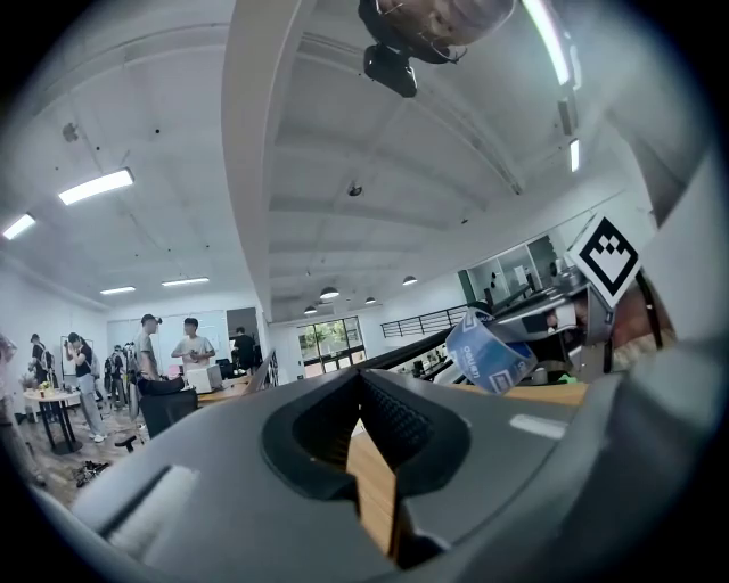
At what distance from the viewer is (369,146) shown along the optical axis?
2.202 m

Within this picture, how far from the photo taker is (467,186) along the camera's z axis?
11.102ft

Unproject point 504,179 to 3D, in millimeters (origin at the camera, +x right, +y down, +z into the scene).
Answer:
(3279, -2566, 2892)

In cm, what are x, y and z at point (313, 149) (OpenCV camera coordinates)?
(-72.5, -208.5, 208.2)

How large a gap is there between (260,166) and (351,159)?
2133mm

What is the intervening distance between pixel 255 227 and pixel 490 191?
5316 mm

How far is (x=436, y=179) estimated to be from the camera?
3.124 m

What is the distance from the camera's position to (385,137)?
6.760 feet

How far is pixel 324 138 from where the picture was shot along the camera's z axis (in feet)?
6.286

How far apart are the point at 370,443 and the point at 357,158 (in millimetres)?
3325

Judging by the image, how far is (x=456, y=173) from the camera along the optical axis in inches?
116.88

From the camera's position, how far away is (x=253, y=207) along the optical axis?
1.181 metres

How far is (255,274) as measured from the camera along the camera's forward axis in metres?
2.553

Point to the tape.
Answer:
[489,356]

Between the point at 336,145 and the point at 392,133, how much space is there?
0.849m
